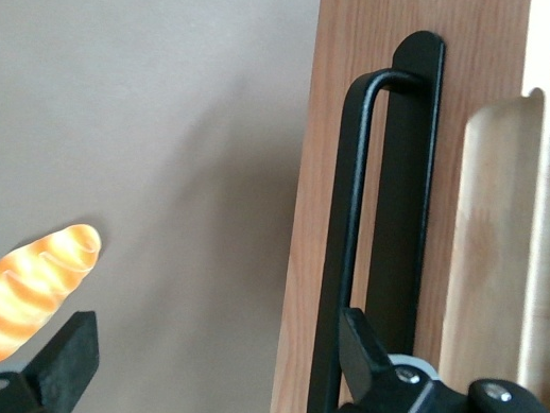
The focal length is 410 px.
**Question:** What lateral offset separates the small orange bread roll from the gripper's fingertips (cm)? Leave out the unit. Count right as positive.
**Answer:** -17.3

